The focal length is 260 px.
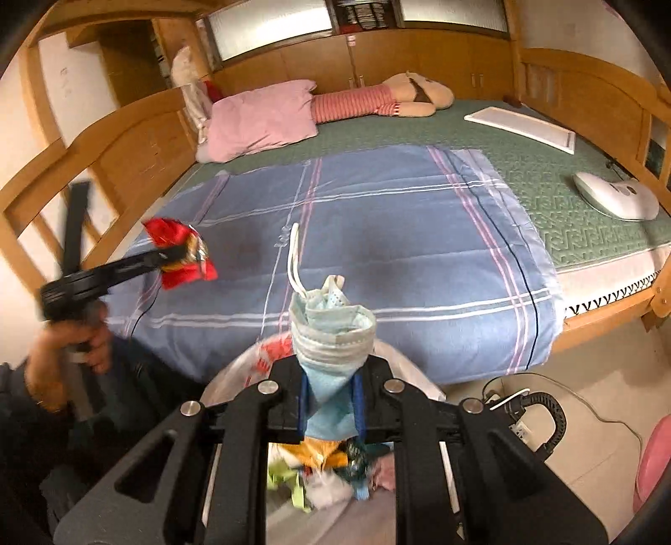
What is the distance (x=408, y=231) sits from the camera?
17.16 inches

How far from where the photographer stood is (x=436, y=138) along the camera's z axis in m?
0.73

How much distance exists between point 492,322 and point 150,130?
129.4cm

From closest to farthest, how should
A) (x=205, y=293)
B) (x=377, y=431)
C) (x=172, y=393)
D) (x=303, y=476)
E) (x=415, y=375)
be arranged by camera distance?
(x=377, y=431) < (x=415, y=375) < (x=303, y=476) < (x=172, y=393) < (x=205, y=293)

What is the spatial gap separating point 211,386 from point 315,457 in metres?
0.16

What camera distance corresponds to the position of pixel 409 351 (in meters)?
0.31

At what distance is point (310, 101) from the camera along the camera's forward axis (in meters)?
1.01

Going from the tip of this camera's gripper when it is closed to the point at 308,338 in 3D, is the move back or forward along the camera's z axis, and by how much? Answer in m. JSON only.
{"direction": "back", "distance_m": 0.040}

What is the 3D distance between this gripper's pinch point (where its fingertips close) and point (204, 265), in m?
0.20

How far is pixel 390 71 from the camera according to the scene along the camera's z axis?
114.0 cm

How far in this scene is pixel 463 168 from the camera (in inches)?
21.46

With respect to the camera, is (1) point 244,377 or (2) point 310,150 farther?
(2) point 310,150

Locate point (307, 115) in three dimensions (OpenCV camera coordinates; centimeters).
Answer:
(-11.1, -69.5, 99.0)

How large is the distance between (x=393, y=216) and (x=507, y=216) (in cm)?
23.2

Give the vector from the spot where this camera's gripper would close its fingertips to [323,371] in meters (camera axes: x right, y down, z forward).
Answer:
(-0.004, 0.000, -0.038)

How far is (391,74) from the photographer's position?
1154 millimetres

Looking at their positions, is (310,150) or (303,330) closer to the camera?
(303,330)

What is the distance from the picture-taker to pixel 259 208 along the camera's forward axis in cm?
60.8

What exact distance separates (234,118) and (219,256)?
2.765 ft

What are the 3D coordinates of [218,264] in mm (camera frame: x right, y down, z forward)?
(-229, -16, 488)

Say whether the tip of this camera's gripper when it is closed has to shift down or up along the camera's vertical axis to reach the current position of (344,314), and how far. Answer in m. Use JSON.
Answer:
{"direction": "up", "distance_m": 0.020}

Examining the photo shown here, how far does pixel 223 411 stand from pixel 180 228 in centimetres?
23.2

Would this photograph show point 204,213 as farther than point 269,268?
Yes

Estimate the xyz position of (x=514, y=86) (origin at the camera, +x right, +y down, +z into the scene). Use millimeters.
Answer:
(1187, -1204, 1021)

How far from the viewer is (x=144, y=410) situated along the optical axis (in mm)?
256

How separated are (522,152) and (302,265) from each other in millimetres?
773

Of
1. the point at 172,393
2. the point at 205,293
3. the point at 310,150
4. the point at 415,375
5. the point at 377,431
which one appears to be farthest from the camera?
the point at 310,150
